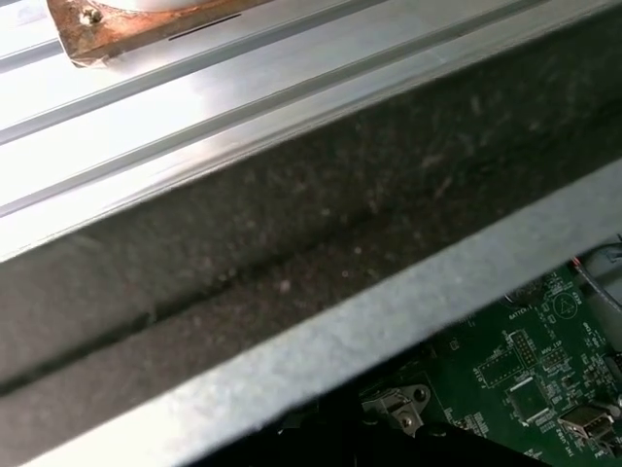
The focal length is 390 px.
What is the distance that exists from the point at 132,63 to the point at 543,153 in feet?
0.765

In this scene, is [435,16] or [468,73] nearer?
[468,73]

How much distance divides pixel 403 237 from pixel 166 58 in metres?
0.227

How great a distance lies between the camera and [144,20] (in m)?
0.208

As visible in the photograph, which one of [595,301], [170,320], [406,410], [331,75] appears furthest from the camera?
[331,75]

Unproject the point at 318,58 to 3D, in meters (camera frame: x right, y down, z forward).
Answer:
(0.004, -0.104, 0.222)

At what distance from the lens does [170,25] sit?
0.695 feet

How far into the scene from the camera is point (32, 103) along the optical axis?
203 millimetres

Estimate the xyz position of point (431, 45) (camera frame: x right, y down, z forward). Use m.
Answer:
(0.072, -0.116, 0.229)

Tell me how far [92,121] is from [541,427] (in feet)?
0.885

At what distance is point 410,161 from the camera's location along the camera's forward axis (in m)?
0.030

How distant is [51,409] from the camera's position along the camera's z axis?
0.086ft

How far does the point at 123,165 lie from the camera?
20.1cm

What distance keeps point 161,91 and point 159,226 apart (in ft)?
0.695

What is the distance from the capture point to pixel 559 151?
3.3 cm

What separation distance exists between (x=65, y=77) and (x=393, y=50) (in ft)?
0.607

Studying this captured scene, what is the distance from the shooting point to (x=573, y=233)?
0.032 metres

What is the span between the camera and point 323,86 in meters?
0.218

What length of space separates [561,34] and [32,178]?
233 mm

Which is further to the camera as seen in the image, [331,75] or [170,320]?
[331,75]

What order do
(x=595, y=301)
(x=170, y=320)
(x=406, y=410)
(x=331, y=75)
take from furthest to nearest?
(x=331, y=75), (x=595, y=301), (x=406, y=410), (x=170, y=320)

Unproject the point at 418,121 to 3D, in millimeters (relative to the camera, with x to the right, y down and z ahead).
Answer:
(9, -9, 31)

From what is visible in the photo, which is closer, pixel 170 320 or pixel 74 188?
pixel 170 320
